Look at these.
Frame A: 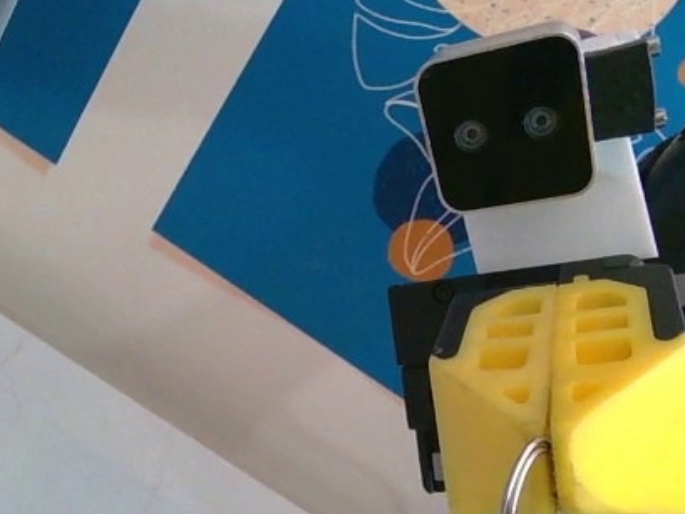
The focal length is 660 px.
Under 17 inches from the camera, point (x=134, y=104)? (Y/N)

N

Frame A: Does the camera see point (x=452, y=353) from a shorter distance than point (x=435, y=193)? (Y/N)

Y

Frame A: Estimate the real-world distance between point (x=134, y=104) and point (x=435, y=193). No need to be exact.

12 inches

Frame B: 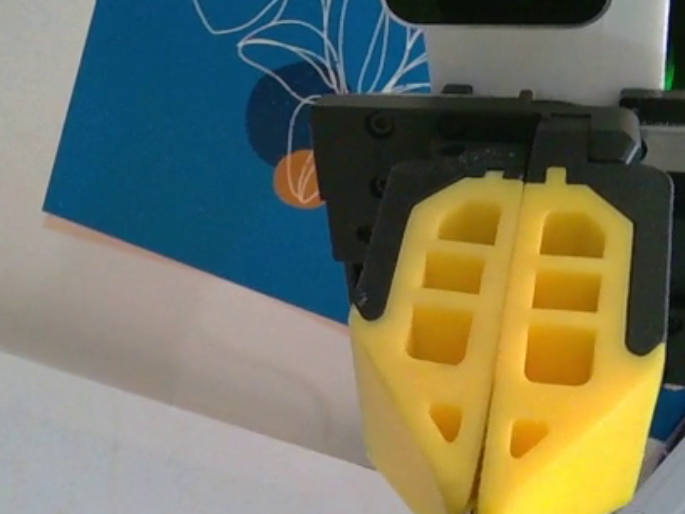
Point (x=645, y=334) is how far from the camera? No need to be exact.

4 inches

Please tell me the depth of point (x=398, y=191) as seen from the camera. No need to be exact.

5 inches

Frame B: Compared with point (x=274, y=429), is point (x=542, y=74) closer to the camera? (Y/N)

Y

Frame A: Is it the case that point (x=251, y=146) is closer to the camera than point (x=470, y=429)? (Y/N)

N

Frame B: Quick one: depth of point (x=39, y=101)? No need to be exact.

25 inches

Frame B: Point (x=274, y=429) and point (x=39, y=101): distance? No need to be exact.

17 inches

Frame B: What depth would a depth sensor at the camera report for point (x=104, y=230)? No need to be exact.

27 inches

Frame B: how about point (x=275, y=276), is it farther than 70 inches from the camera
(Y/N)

N

